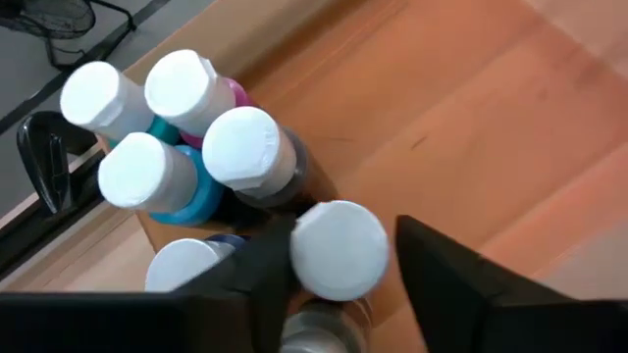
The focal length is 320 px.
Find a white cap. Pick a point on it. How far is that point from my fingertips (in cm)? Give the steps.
Where the fingertips would meet: at (345, 235), depth ≈ 11.0 cm
White cap: at (339, 243), depth ≈ 8.8 cm
Forward = object depth - fingertip depth = 8.8 - 11.0 = -2.2 cm
Right of the fingertips ≈ -0.4 cm
Down from the fingertips ≈ -0.1 cm
Distance = √(forward² + right² + down²) = √((-2.2)² + (-0.4)² + (-0.1)²) = 2.2 cm
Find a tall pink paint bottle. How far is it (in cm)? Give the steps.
Pixel: (190, 94)
Edges: (169, 123), (216, 72)
Span in the image = √((216 - 169)² + (123 - 72)²) = 69 px
True span ≈ 2.5 cm
Distance from the camera = focal length · true span / span in the image = 320 · 2.5 / 69 = 11.6 cm
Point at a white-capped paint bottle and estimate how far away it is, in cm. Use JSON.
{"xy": [105, 108], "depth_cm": 11.7}
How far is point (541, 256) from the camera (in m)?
0.16
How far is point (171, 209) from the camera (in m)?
0.11
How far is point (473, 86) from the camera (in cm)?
19.1
